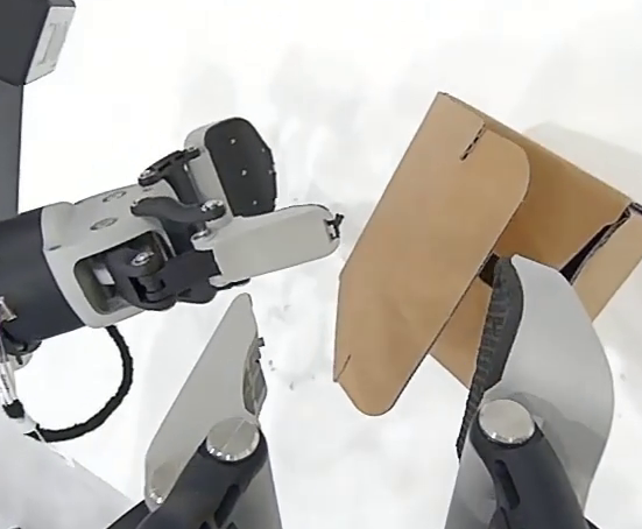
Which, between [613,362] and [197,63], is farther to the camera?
[197,63]

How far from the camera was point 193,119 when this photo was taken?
1.372ft

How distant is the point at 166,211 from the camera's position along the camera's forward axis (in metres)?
0.23

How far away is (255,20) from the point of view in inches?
14.84

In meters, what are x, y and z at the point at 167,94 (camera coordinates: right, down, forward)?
(-0.120, -0.125, 0.438)

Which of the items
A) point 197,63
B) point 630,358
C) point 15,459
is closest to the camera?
point 630,358

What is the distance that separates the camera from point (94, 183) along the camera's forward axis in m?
0.50

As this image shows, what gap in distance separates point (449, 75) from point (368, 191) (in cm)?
7.7

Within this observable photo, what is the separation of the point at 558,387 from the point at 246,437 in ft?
0.17

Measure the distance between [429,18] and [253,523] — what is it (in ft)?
0.92

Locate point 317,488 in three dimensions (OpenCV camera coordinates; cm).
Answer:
(-0.8, 14.3, 35.0)

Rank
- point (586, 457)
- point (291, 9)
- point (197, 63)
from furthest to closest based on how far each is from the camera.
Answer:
1. point (197, 63)
2. point (291, 9)
3. point (586, 457)

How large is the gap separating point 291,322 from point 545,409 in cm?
28.2

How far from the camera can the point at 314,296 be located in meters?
0.35

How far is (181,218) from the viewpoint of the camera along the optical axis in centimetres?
22.3

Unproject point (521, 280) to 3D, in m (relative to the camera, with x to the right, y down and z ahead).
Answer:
(0.038, 0.004, 0.108)

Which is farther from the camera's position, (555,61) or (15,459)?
(15,459)

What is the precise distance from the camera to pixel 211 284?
225 mm

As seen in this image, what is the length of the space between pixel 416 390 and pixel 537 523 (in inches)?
9.46

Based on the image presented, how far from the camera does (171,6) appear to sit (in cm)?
43.0

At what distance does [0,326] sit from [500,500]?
22.1cm

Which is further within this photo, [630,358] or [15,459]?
[15,459]

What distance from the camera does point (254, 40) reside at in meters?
0.38
